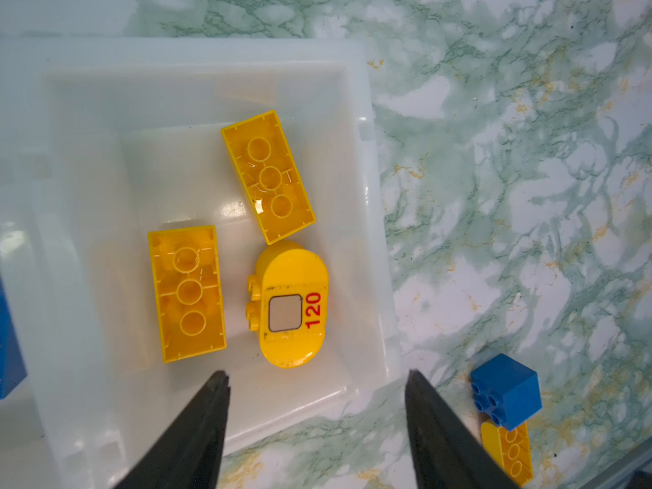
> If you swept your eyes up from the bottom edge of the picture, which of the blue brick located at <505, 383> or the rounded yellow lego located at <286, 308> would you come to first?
The blue brick.
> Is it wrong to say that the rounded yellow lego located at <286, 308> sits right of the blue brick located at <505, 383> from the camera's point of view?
Yes.
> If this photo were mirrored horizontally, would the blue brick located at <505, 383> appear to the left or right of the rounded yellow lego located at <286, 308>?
Left.
